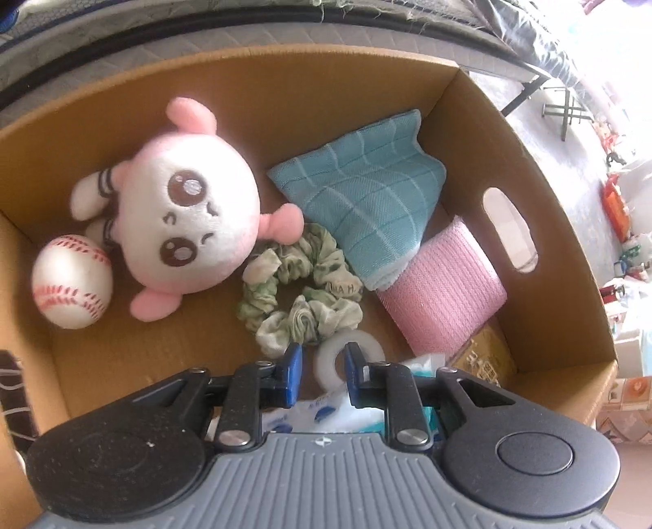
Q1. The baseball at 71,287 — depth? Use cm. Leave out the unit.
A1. 12.1

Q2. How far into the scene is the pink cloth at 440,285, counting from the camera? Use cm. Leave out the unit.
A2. 20.6

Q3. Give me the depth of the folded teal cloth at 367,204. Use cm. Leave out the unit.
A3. 20.2

